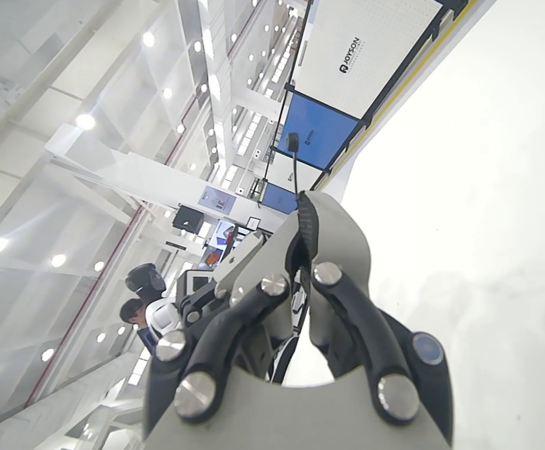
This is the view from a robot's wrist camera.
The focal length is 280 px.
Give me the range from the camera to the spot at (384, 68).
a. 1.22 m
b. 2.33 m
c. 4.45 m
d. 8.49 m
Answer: b
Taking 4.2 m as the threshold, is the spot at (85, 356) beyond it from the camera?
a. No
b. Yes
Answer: b
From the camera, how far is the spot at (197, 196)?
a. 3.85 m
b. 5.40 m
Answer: b
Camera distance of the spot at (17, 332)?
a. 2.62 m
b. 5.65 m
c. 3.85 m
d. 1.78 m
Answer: b
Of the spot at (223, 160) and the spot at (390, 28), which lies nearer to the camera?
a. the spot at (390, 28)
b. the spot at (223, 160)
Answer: a
